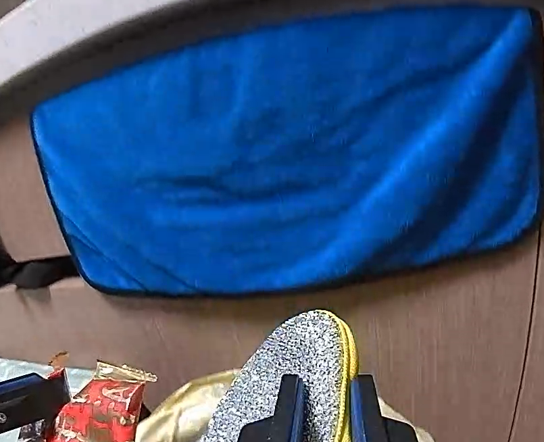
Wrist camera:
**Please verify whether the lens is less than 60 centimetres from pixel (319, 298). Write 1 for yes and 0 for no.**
1

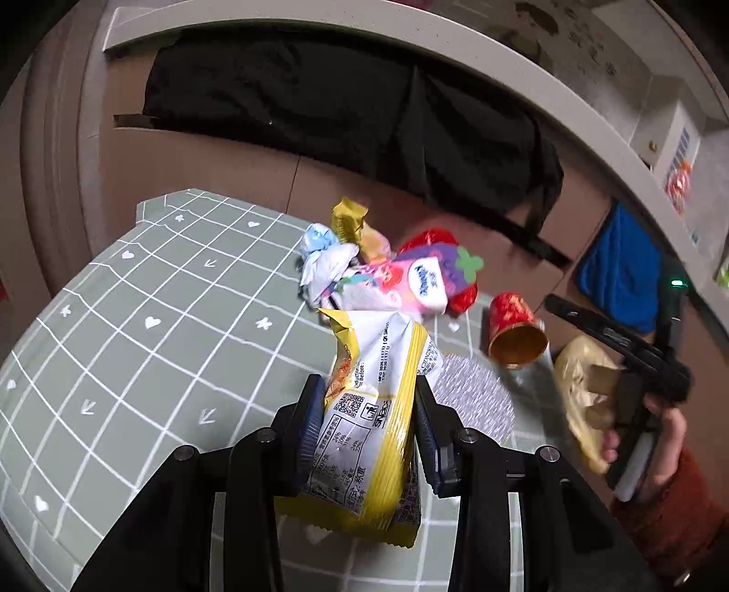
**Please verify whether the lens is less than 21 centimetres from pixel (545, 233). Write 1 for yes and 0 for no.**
0

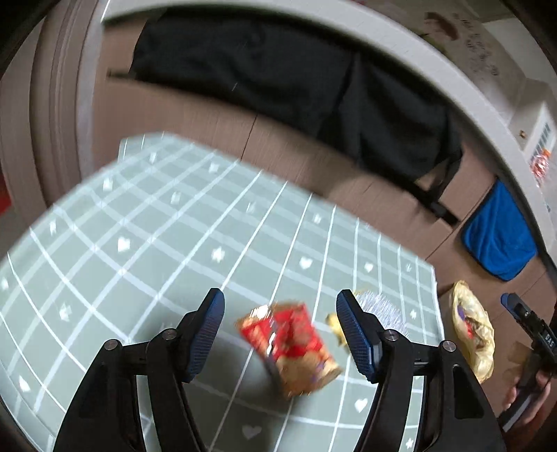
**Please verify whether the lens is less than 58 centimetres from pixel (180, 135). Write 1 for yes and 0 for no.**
1

